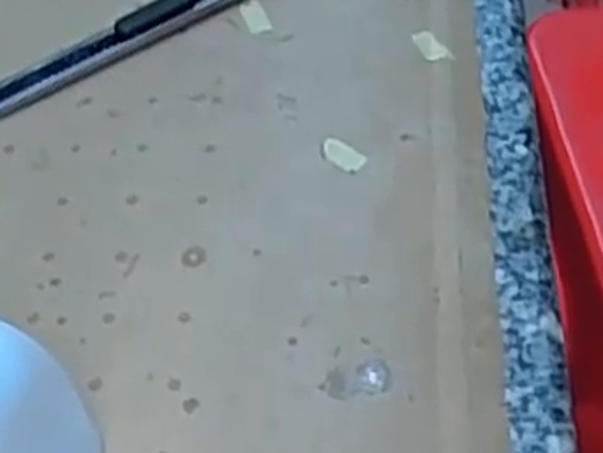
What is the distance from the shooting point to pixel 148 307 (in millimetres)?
314

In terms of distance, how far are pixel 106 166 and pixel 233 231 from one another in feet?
0.156

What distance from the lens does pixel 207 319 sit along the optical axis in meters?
0.310

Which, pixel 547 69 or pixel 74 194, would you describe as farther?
pixel 547 69

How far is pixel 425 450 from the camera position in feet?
0.928

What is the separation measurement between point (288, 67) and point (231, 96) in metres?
0.021

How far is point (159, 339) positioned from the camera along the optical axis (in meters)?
0.307

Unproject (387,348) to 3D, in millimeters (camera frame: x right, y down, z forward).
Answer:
(22, 32, 300)

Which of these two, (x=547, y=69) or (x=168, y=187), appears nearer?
(x=168, y=187)

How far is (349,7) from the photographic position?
0.385 metres

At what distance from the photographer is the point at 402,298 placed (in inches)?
12.24

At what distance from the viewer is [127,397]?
298 mm

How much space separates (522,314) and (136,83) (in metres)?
0.142

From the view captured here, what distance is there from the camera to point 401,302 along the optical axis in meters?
0.310

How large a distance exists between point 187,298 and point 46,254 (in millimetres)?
44

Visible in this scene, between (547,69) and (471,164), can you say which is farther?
(547,69)

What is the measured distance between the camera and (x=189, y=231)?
329mm

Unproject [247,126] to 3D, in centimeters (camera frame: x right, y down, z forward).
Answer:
(-1.6, -3.1, 35.3)

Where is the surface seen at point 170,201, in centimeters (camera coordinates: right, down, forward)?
(-3.8, -0.7, 33.6)

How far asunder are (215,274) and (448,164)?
78 mm

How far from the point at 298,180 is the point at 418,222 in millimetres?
38
